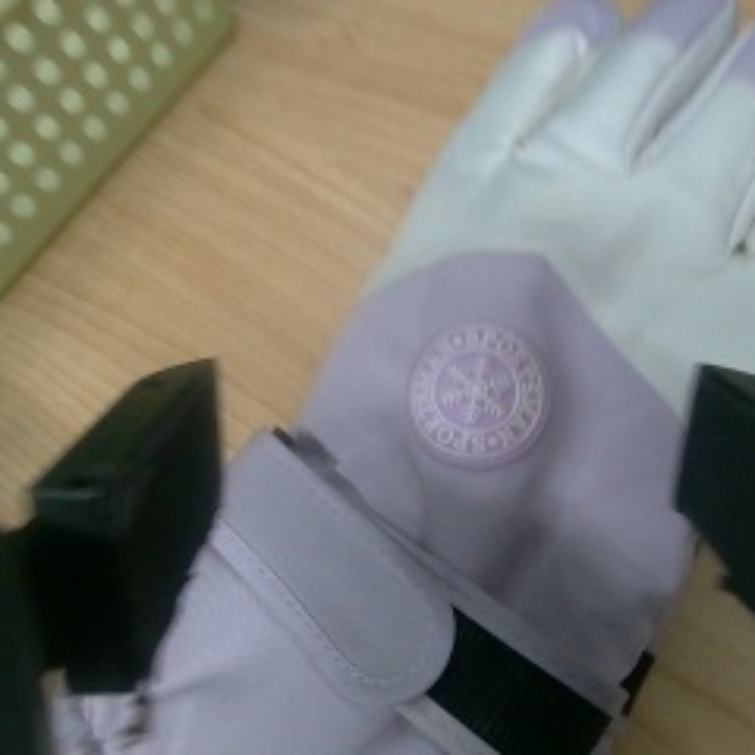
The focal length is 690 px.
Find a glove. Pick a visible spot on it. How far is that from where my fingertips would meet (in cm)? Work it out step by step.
Where the fingertips would meet: at (436, 429), depth ≈ 11.2 cm
Glove: at (504, 360), depth ≈ 13.7 cm
Forward = object depth - fingertip depth = 13.7 - 11.2 = 2.5 cm
Right of the fingertips ≈ 1.6 cm
Down from the fingertips ≈ -1.2 cm
Straight-line distance = sqrt(forward^2 + right^2 + down^2) = sqrt(2.5^2 + 1.6^2 + (-1.2)^2) = 3.2 cm
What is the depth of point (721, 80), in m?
0.162
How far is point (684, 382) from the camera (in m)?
0.134
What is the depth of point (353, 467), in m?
0.151
